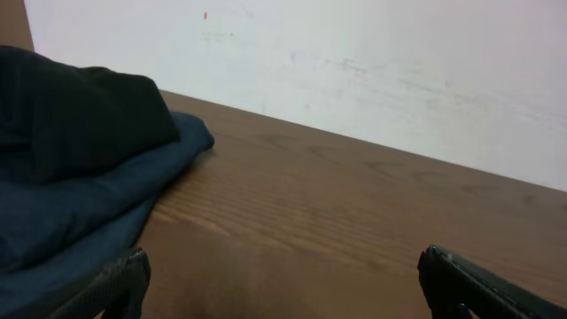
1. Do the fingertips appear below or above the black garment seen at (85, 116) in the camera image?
The fingertips appear below the black garment seen at (85, 116) in the camera image.
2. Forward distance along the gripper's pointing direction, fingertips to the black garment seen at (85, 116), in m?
Still 0.185 metres.
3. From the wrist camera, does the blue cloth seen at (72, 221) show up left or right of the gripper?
Left, judging by the image.
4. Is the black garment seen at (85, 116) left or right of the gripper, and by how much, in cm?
18.7 centimetres left or so.
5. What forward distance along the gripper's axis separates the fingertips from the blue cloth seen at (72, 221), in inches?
Something like 4.4 inches.
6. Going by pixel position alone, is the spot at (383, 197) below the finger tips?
No.
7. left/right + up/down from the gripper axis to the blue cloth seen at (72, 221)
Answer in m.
Shift 0.169 metres left and 0.071 metres down.
